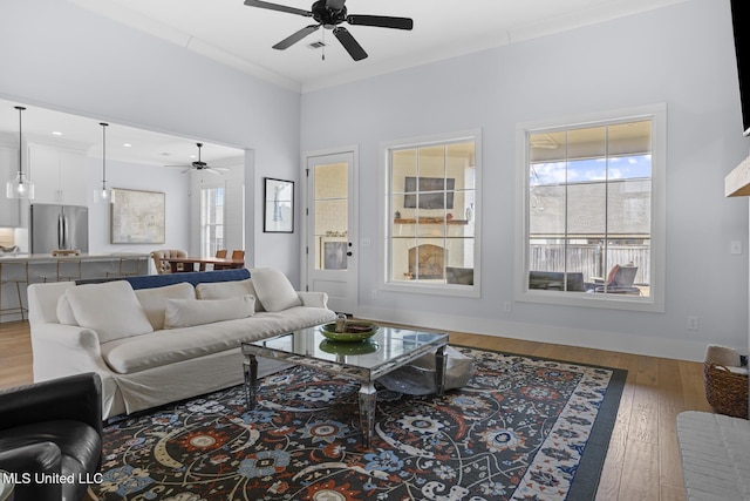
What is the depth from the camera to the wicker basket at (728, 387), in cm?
271.7
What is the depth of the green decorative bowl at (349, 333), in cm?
285.0
